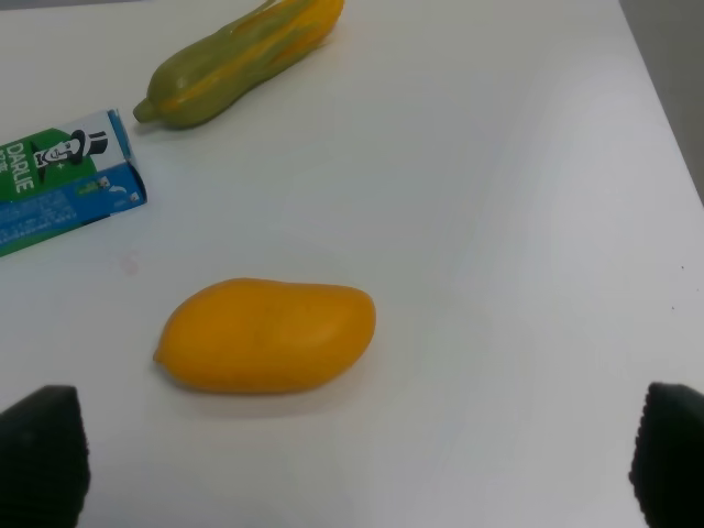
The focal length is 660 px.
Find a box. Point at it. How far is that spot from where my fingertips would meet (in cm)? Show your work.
Where the fingertips would meet: at (375, 438), depth ≈ 12.0 cm
Box: at (69, 176), depth ≈ 44.3 cm
Forward = object depth - fingertip depth = 44.3 - 12.0 = 32.3 cm
Right of the fingertips ≈ -19.0 cm
Down from the fingertips ≈ -9.1 cm
Distance = √(forward² + right² + down²) = √(32.3² + (-19.0)² + (-9.1)²) = 38.6 cm
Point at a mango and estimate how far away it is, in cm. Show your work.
Position in the image: (245, 334)
Edge pixels: (162, 335), (372, 335)
Span in pixels = 372 - 162 = 210 px
Actual span ≈ 11.5 cm
Distance = focal length × actual span / span in pixels = 660 × 11.5 / 210 = 36.1 cm
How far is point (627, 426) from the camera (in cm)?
36.7
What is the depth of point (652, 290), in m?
0.415
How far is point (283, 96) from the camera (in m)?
0.541
